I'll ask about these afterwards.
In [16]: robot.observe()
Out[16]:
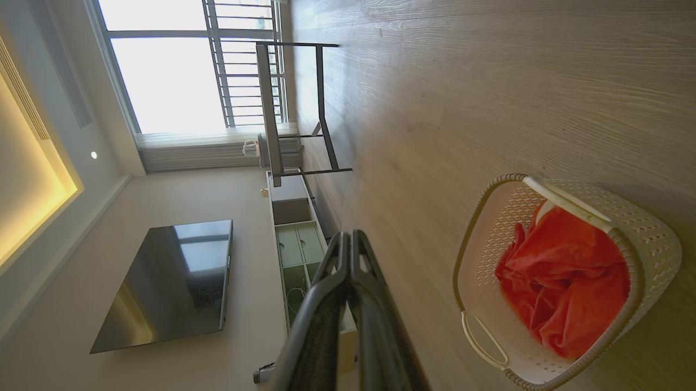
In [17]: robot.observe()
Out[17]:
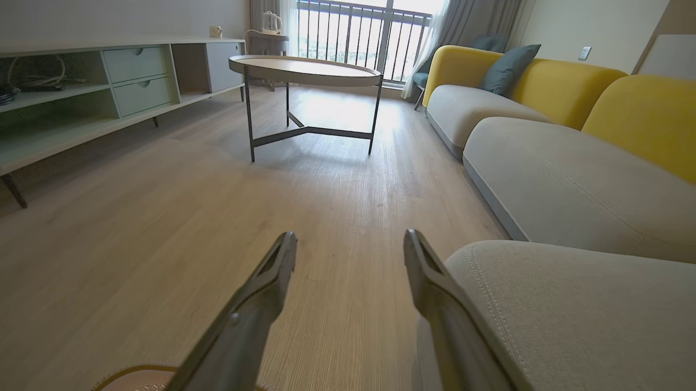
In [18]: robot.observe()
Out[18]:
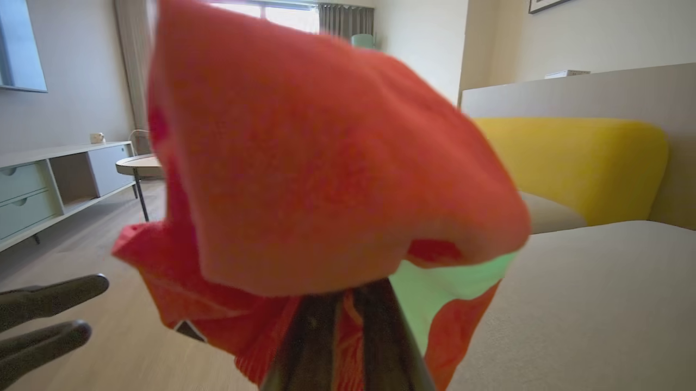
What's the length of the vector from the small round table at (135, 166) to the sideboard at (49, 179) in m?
0.60
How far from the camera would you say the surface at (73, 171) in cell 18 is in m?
1.65
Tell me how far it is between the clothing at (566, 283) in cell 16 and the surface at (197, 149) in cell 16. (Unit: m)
3.75
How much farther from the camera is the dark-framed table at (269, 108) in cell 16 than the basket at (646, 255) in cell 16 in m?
1.10
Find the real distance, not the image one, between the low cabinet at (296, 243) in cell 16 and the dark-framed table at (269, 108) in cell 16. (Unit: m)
0.92
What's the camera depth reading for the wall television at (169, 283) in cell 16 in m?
1.84
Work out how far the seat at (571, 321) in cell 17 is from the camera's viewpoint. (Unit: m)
0.29
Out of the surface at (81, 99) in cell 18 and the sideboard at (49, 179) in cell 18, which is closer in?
sideboard at (49, 179) in cell 18
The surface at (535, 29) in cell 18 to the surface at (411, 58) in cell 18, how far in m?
1.18
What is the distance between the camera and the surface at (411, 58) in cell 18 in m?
2.70
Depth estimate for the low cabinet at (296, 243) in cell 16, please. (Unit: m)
1.85
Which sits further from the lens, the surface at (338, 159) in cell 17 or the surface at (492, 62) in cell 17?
surface at (492, 62) in cell 17
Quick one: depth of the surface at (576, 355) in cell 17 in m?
0.26
